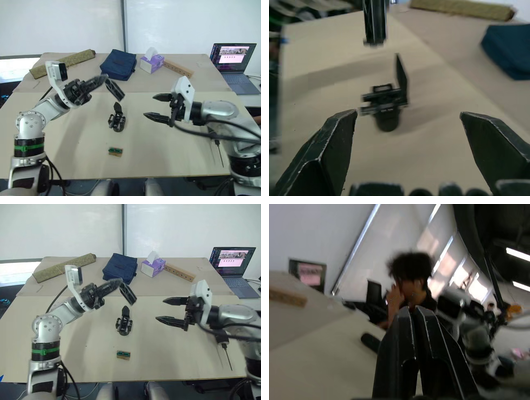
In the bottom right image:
Question: How far is the person located at (409, 281) from where the picture was taken? Tell me briefly.
Answer: About 860 millimeters.

Question: Report the depth value at the spot at (406, 285). Tell me briefly.
Answer: The depth is 865 millimeters.

Question: Who's closer to the camera, the spot at (406, 329) or the spot at (321, 269)? Tell me briefly.
Answer: The spot at (406, 329) is nearer.

Question: The spot at (339, 306) is how far from the camera? Tell me briefly.
Answer: The depth is 806 millimeters.

Question: Please report the distance between the lens and the spot at (417, 277). Tell me briefly.
Answer: Roughly 859 millimeters from the viewpoint.

Question: I want to know how far the spot at (459, 312) is from the camera. Tell me briefly.
Answer: Approximately 266 millimeters.

Question: Using depth, how far is the person located at (409, 281) from the spot at (417, 277)? Tell me briefly.
Answer: It comes to 48 millimeters.

Question: Estimate how far from the lens the spot at (414, 285) is. Tell me briefly.
Answer: It's 864 millimeters away.

